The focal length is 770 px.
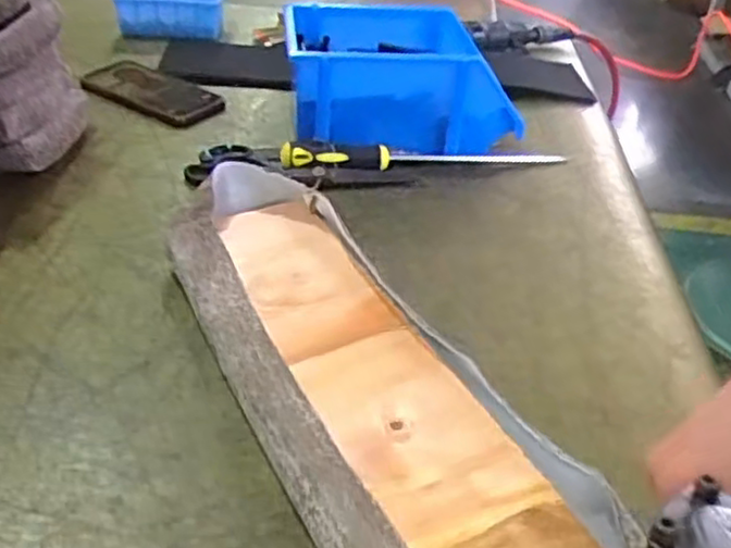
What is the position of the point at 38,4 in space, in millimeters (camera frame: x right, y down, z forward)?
(-279, -230, 655)

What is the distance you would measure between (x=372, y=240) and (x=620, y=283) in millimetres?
219

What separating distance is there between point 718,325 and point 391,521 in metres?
1.658

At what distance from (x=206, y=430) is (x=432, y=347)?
15.9cm

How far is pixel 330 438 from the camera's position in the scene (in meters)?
0.458

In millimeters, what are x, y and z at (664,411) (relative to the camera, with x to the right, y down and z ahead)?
(211, 97, 541)

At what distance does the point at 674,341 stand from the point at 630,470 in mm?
141

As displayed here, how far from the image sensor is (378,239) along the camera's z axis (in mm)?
676

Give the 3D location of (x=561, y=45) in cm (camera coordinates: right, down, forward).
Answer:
(27.8, -32.4, 108.5)

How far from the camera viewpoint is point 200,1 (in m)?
0.966

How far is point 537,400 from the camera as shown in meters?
0.544

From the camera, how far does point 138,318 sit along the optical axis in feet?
1.864

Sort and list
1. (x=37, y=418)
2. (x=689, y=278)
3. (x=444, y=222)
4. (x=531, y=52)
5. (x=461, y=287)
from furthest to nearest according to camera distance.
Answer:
(x=689, y=278) > (x=531, y=52) > (x=444, y=222) > (x=461, y=287) > (x=37, y=418)

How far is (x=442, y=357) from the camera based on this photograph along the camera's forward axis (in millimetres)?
516

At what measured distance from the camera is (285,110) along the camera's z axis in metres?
0.852

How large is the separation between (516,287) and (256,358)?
0.823ft

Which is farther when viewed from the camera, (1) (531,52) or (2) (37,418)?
(1) (531,52)

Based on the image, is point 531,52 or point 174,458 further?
point 531,52

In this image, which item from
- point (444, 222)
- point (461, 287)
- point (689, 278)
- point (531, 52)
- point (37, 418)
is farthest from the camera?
point (689, 278)

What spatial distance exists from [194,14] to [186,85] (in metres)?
0.159

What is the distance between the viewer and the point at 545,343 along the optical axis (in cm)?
59.1

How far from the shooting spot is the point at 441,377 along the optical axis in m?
0.503

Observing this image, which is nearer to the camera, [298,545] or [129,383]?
[298,545]
